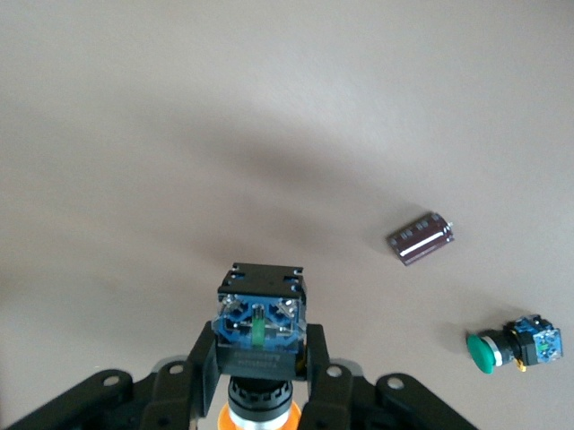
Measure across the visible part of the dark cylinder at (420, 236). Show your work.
Real size ≈ 5.4 cm
Edges: (394, 252), (447, 222)
Apparent size = √((447 - 394)² + (252 - 222)²) = 61 px
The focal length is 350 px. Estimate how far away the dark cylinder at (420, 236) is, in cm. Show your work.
Depth = focal length · real size / apparent size = 350 · 5.4 / 61 = 31.0 cm
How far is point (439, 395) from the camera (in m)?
0.385
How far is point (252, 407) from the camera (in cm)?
14.5
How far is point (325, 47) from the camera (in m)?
0.297
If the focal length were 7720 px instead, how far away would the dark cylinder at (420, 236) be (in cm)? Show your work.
Depth = focal length · real size / apparent size = 7720 · 5.4 / 61 = 683.4 cm
